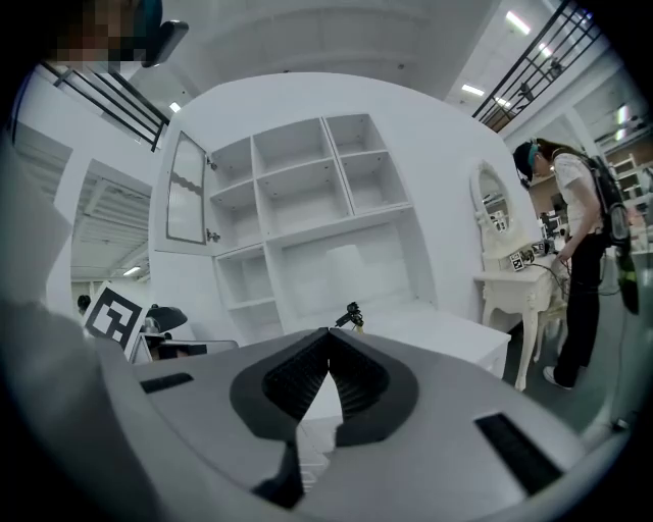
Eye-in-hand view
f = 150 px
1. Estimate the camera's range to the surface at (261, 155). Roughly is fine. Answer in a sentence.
The surface at (261, 155) appears at a camera distance of 85 cm.
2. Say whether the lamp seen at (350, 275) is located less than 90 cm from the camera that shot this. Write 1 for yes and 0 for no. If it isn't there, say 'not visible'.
1
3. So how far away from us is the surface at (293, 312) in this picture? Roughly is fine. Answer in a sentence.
From the lens, the surface at (293, 312) is about 78 cm away.
